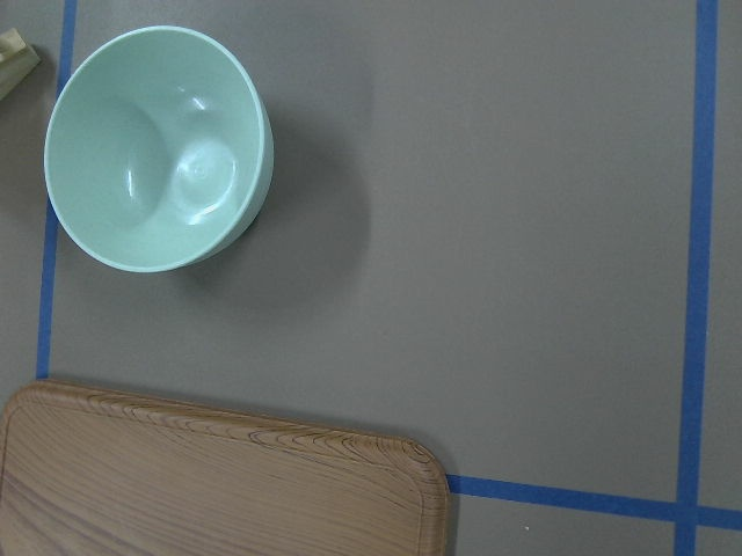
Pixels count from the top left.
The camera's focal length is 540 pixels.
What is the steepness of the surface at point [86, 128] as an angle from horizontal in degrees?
64

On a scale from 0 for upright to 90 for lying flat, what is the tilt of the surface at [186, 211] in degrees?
79

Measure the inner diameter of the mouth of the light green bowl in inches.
5.0

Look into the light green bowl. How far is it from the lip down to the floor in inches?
2.1

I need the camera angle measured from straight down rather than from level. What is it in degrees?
13

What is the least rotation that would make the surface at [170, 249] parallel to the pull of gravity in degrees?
28

